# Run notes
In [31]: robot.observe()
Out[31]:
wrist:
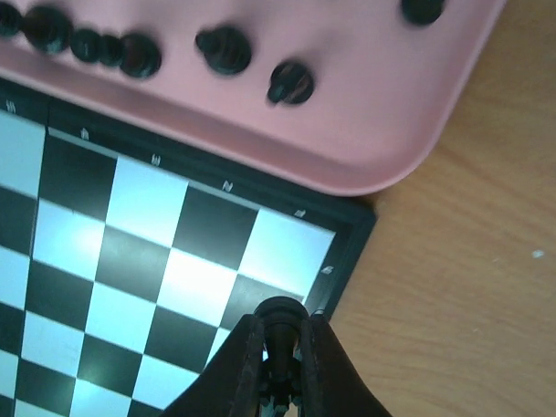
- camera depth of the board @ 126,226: 159 mm.
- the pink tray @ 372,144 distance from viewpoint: 149 mm.
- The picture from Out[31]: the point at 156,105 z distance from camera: 151 mm.
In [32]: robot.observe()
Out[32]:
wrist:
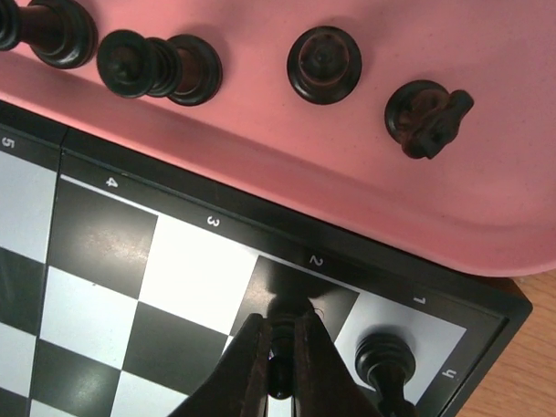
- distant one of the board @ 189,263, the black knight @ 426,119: The board.
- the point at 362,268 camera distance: 102 mm.
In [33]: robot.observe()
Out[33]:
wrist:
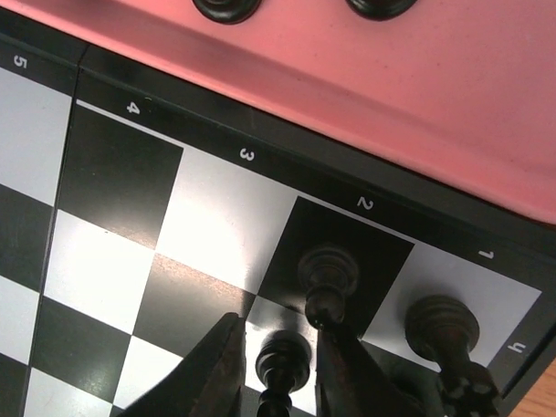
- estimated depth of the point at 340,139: 86 mm.
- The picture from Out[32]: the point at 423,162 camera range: 103 mm.
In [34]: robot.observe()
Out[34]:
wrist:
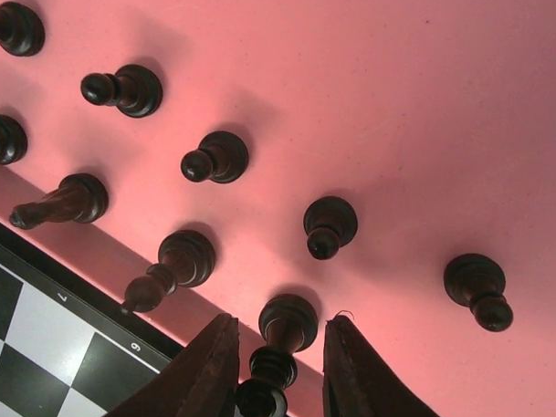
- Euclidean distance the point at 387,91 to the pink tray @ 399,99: 4 mm.
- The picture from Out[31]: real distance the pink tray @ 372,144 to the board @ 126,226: 113 mm.
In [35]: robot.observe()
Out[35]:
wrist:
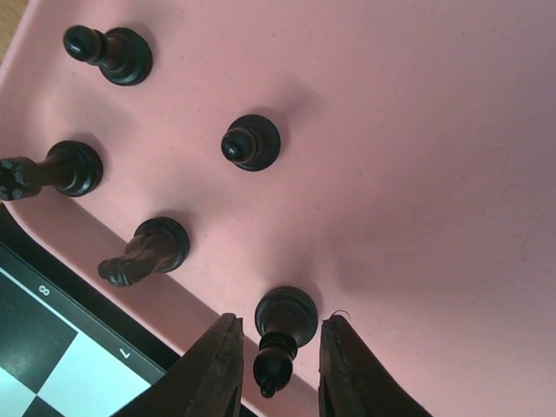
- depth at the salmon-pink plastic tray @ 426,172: 97 mm.
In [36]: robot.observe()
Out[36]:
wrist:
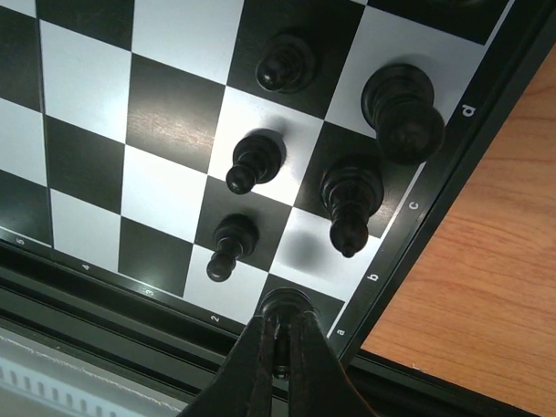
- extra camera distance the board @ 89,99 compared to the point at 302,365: 54 mm.
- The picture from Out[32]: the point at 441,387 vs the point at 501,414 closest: The point at 441,387.
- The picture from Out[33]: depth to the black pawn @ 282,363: 97 mm.
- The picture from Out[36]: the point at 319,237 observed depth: 127 mm.
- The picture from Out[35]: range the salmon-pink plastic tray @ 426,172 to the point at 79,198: 108 mm.
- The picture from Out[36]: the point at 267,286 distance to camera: 144 mm.
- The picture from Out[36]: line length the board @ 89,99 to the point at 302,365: 110 mm.
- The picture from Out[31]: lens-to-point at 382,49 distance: 137 mm.
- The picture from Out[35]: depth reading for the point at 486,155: 94 mm.
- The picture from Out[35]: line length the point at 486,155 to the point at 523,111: 14 mm.
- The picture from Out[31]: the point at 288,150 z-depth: 152 mm.
